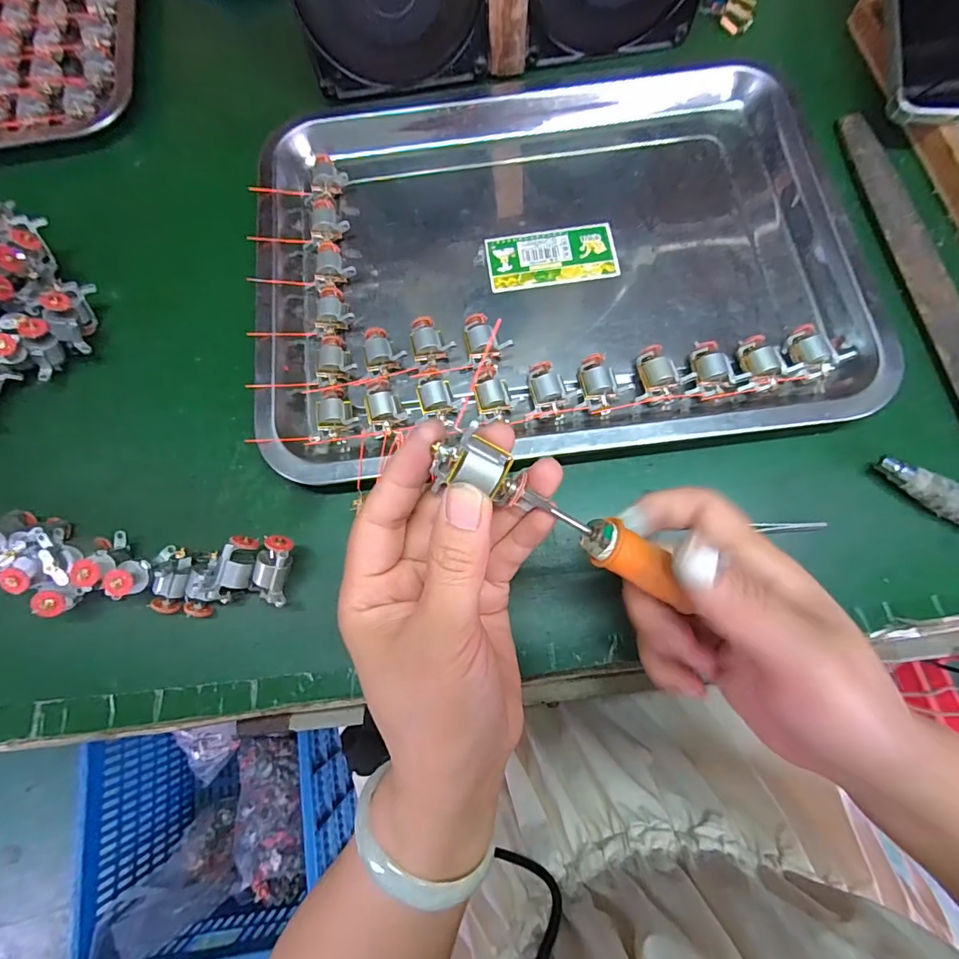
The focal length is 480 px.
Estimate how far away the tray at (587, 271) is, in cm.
29.6
